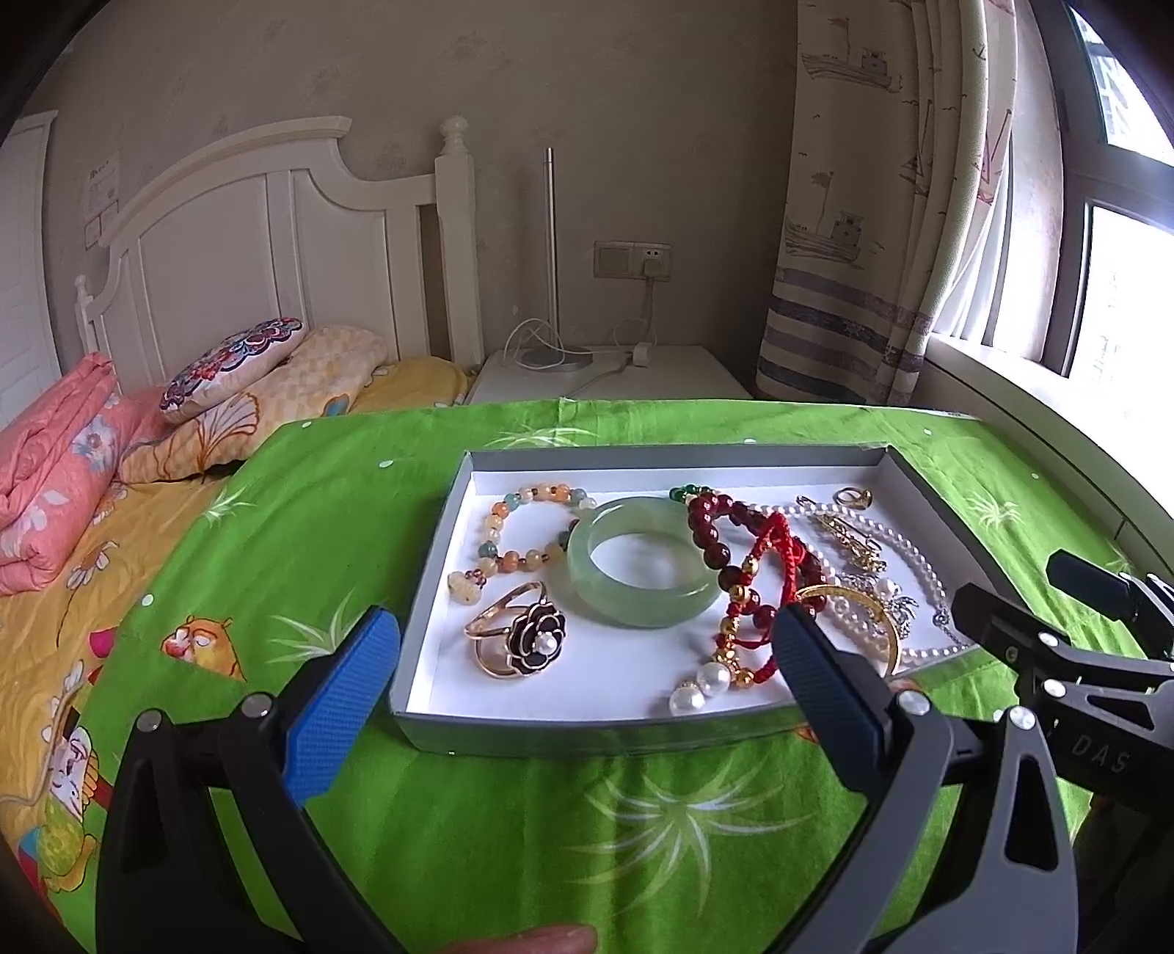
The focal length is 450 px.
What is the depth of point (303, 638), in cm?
17.9
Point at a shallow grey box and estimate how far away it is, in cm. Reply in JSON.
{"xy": [434, 733], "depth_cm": 12.8}
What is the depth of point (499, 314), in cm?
97.3
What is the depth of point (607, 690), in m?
0.16
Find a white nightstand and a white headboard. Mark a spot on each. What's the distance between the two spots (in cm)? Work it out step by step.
White nightstand: pixel (679, 372), depth ≈ 87.3 cm
White headboard: pixel (258, 227), depth ≈ 75.0 cm
Difference across the image ≈ 106.2 cm
Depth difference = 87.3 - 75.0 = 12.3 cm
Total distance = sqrt(difference across the image^2 + depth difference^2) = sqrt(106.2^2 + 12.3^2) = 106.9 cm
